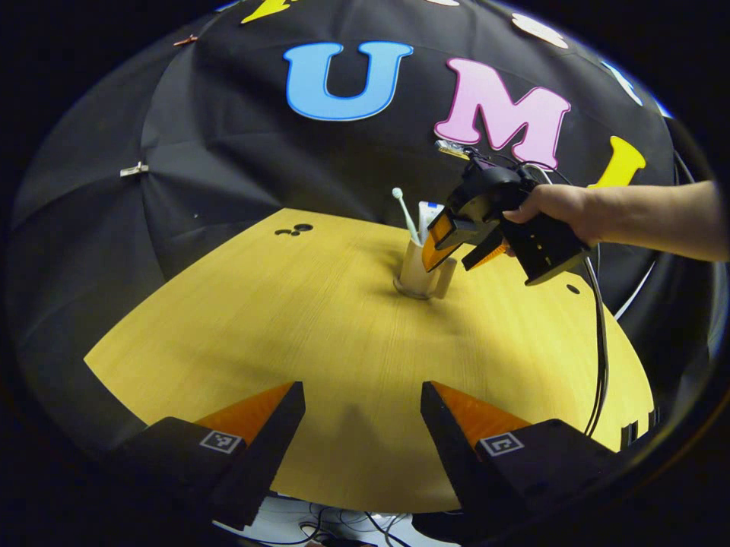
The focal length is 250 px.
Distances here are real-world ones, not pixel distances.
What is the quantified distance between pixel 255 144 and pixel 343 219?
0.381 meters

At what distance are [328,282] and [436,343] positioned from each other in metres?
0.225

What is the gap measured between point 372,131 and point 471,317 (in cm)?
53.6

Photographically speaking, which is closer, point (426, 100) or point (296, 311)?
point (296, 311)

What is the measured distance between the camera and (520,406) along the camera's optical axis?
23.7cm

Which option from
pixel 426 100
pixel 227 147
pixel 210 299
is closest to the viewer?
pixel 210 299

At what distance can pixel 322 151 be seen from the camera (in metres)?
0.577

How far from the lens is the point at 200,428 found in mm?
69

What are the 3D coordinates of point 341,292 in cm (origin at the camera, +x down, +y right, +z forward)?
(3.8, -4.2, 41.9)

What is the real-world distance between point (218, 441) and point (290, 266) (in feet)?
1.399

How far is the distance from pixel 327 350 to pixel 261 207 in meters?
0.591

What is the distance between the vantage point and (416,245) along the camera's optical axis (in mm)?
418

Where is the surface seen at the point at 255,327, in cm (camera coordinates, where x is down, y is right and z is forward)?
(8.8, -15.8, 31.7)

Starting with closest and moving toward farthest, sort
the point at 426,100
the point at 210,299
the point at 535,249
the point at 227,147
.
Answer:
1. the point at 535,249
2. the point at 210,299
3. the point at 426,100
4. the point at 227,147

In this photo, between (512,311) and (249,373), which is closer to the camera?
(249,373)

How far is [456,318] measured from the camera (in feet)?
1.311

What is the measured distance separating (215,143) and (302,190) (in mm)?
343

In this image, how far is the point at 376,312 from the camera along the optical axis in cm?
38.7

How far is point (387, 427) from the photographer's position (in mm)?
215

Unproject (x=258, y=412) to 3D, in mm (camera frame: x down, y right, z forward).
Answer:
(85, -58, 102)

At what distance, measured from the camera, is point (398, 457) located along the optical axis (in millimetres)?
180

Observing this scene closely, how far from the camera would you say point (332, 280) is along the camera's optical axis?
1.474 feet

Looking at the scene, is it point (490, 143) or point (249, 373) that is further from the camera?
point (490, 143)
